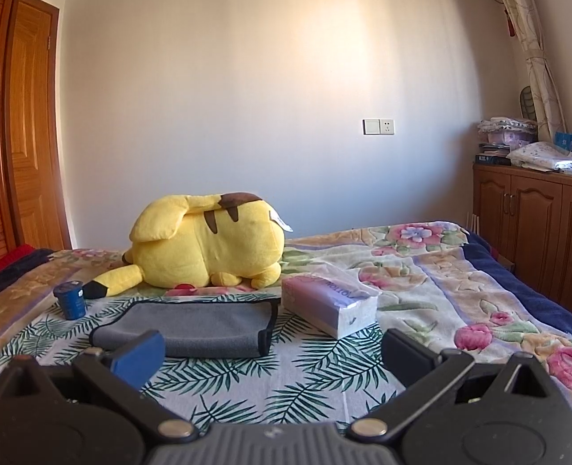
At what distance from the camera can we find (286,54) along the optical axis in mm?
1616

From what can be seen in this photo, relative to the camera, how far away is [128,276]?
2.351 ft

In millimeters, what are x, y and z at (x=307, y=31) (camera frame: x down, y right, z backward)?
(-1117, 126, -1580)

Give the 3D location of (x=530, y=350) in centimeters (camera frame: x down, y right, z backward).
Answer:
(17.9, 39.4, -39.4)

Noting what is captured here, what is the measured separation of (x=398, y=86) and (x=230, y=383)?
175.1 centimetres

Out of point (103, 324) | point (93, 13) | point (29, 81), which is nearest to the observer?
point (103, 324)

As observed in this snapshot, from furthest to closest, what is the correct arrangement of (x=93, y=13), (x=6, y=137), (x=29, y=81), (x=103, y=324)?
(x=93, y=13) > (x=29, y=81) > (x=6, y=137) > (x=103, y=324)

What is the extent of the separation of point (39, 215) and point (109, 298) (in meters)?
1.369

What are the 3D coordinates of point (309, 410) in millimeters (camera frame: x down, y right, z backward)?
(200, 28, -334)

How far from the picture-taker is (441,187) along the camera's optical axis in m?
1.747

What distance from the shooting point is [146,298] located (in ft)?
2.190

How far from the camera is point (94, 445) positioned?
0.043 m

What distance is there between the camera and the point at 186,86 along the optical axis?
5.451 feet

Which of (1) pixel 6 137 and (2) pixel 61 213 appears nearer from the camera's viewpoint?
(1) pixel 6 137

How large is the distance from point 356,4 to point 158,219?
166.2cm

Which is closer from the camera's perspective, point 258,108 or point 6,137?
point 6,137

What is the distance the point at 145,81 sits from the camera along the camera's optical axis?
1651 millimetres

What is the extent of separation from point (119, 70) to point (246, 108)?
2.756 ft

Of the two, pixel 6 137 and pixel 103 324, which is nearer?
pixel 103 324

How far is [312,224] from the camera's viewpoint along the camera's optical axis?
182.5cm

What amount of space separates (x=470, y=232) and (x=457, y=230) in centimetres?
4.8

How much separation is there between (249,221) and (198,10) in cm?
155.1

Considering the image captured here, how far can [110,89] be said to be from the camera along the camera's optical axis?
165.6 cm
